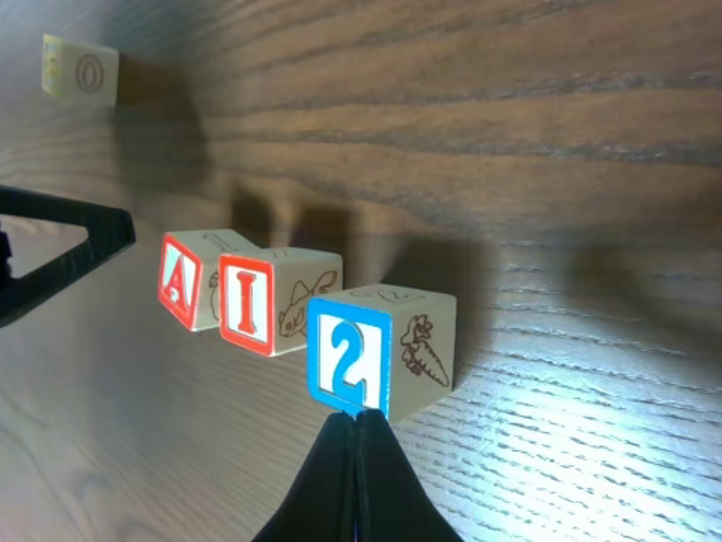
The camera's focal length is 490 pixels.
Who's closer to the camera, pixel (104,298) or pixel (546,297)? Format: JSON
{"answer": "pixel (546,297)"}
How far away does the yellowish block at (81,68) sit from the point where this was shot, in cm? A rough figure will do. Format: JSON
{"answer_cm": 26}
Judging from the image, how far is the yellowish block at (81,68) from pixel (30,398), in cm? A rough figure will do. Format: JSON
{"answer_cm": 37}
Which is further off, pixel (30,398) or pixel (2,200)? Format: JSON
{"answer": "pixel (30,398)"}
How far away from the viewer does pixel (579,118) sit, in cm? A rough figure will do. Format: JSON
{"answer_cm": 11}
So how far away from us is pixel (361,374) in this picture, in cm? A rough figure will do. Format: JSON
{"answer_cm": 12}
